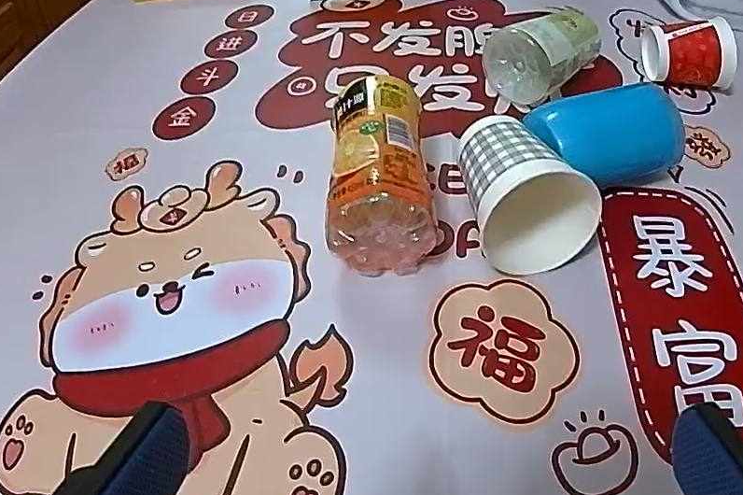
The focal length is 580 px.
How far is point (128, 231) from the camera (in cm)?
36.1
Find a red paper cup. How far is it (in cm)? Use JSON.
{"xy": [693, 52], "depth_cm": 45.7}
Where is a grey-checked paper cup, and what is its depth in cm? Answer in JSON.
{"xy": [525, 196], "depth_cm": 30.5}
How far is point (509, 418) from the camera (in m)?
0.275
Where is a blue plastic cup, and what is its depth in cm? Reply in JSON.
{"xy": [609, 133], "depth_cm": 35.5}
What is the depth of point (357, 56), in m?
0.519
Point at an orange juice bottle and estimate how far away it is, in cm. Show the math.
Pixel: (380, 176)
Opposite edges: (331, 178), (427, 170)
Span in the image = √((427 − 331)² + (178 − 170)²) = 96 px
Physical span ≈ 5.4 cm
Distance = focal length × physical span ÷ span in the image = 580 × 5.4 ÷ 96 = 32.6 cm
